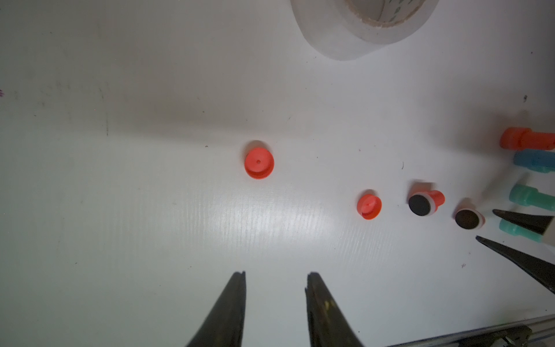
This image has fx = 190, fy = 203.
[request] Distance of the point at x=333, y=160 from the lens in centimetres? Return JSON.
[reply] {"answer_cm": 19.3}
[request] Need depth of the point at x=102, y=95 from the camera. Answer in centimetres. Return JSON.
[reply] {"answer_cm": 13.6}
[request] The point at x=417, y=84 — depth in centimetres? Return JSON.
[reply] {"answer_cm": 19.4}
[request] dist the point at x=88, y=316 to the point at x=335, y=124 in centimetres? Return JSON.
[reply] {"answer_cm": 27.9}
[request] How far are the point at x=412, y=336 and the point at x=102, y=95 from each other in centimetres? Return JSON.
[reply] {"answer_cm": 48.9}
[request] I want to know how far the point at x=65, y=63 is from the point at x=333, y=160. Answer in centimetres. Return JSON.
[reply] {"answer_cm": 21.4}
[request] Give the depth of the point at x=335, y=124 relative to the camera. Answer in centimetres. Return JSON.
[reply] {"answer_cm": 18.3}
